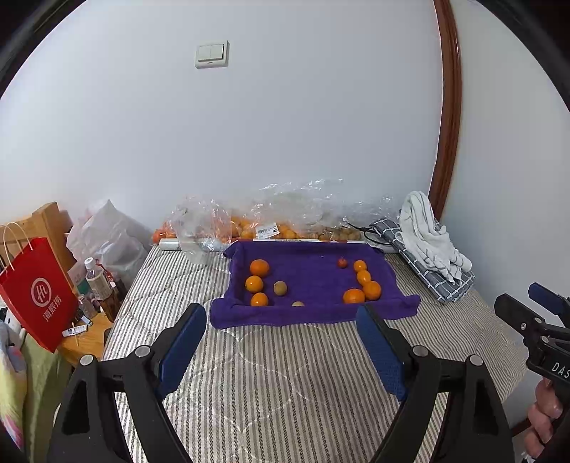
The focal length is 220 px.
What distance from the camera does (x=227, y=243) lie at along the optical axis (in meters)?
0.517

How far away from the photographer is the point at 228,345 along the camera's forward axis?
319 millimetres

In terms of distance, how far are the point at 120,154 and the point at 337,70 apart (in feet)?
2.259

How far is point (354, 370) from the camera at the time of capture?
0.946 feet

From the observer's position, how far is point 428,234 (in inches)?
18.60

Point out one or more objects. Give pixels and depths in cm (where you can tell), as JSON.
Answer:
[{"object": "red paper bag", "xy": [36, 292]}, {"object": "small red fruit", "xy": [342, 263], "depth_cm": 49.7}, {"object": "purple towel", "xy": [314, 281], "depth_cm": 46.0}, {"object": "kiwi", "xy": [280, 287], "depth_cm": 40.9}]

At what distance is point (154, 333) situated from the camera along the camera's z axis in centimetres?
31.4

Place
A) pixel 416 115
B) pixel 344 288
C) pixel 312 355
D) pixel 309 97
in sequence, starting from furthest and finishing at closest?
pixel 416 115
pixel 309 97
pixel 344 288
pixel 312 355

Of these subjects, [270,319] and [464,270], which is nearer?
[270,319]

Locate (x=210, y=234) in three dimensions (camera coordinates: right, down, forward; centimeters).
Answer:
(-17.6, -2.8, 51.8)

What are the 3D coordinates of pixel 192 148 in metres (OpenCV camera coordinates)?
(-0.249, -0.273, 0.530)

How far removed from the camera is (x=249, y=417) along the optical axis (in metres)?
0.220

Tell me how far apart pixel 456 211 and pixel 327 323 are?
2.174 feet

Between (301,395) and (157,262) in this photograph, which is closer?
(301,395)

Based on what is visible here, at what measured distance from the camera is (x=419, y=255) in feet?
1.577

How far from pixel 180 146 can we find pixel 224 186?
0.182m

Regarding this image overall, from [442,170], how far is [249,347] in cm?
83.9

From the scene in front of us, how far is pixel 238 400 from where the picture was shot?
240 millimetres
